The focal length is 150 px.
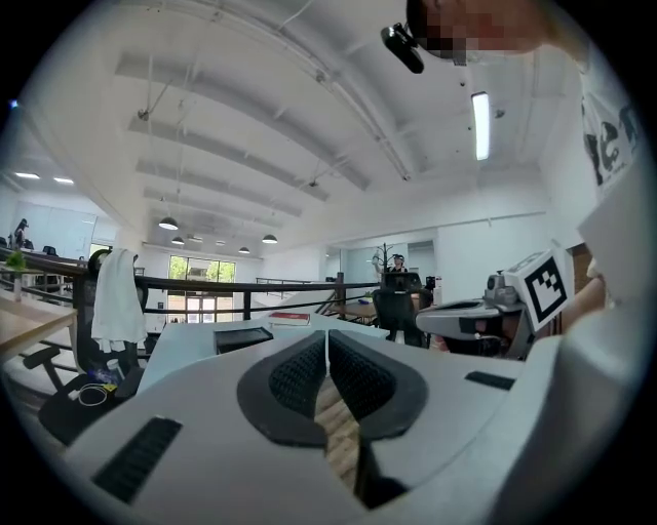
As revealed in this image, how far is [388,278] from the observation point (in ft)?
4.37

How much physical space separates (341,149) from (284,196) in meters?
2.61

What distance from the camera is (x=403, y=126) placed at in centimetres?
201.3

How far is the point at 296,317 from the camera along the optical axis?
1031mm

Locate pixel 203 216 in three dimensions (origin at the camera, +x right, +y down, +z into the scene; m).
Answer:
(-4.750, -1.607, 4.918)

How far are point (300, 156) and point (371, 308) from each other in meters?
3.41

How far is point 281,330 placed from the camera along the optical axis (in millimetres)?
900

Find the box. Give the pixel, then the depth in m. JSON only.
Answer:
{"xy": [243, 335], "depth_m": 0.595}

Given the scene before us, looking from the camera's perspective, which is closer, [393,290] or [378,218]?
[393,290]

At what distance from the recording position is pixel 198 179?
10.631ft

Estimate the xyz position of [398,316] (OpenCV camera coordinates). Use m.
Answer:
(0.631, 0.514, 1.255)

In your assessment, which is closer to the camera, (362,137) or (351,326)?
(351,326)

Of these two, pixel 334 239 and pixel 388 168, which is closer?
pixel 388 168

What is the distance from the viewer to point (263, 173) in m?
3.39

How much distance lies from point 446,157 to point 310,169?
316.0cm

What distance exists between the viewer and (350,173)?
11.561ft

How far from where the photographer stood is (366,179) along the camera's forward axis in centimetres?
390.1

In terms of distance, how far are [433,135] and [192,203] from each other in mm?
6642
